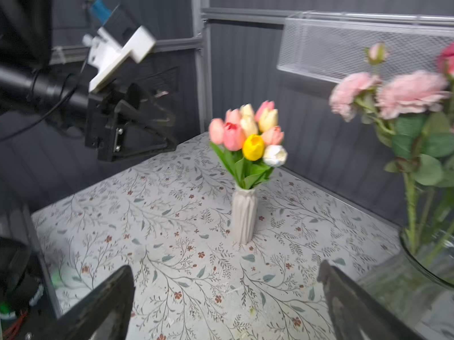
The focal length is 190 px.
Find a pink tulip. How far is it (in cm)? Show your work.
Position in the image: (234, 136)
Endpoints: (223, 136), (245, 138)
Size in the image = √((245 − 223)² + (138 − 136)²) = 22 px
Physical size ≈ 3.6 cm
Distance from the camera = focal length × physical size / size in the image = 190 × 3.6 / 22 = 31.1 cm
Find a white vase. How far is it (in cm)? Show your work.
Position in the image: (244, 198)
Endpoints: (231, 213), (255, 216)
Size in the image = √((255 − 231)² + (216 − 213)²) = 24 px
Physical size ≈ 5.7 cm
Distance from the camera = focal length × physical size / size in the image = 190 × 5.7 / 24 = 45.1 cm
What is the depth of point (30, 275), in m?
0.401
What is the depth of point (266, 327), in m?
0.377
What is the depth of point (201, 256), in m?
0.485
